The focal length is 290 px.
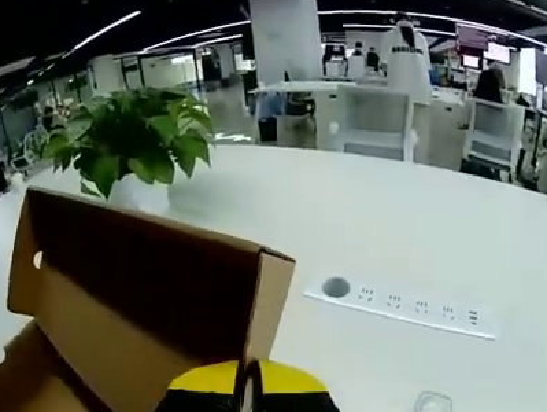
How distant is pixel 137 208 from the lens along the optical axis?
579 mm

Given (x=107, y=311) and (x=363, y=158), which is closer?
(x=107, y=311)

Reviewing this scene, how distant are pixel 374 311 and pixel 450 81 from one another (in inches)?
210.37

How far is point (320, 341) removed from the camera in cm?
32.2

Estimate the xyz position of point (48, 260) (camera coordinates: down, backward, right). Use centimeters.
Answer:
(5.6, -24.4, -24.5)

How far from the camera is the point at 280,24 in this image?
451.8cm

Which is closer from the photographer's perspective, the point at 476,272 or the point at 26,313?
the point at 26,313

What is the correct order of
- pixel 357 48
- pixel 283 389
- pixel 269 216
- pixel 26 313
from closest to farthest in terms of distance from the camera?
1. pixel 283 389
2. pixel 26 313
3. pixel 269 216
4. pixel 357 48

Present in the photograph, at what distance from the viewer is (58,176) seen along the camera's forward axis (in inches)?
42.40

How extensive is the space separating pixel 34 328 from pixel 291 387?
1.113 feet

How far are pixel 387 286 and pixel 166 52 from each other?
621.6 centimetres

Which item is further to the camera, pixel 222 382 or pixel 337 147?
pixel 337 147

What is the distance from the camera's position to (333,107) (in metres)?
2.90

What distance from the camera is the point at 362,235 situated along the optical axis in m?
0.51

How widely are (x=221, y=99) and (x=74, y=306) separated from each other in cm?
574.0

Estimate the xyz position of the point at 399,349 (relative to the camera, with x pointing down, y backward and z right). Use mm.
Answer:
(168, -296, 156)

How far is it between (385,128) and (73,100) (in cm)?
615.5

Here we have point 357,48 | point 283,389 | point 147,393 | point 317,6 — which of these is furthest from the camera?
point 357,48

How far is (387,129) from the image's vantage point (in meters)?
1.64

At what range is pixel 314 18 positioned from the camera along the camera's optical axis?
15.451 ft

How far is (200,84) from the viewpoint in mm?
5537

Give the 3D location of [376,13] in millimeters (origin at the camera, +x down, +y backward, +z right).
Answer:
(-4108, -4907, 2263)

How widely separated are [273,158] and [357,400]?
0.76 meters
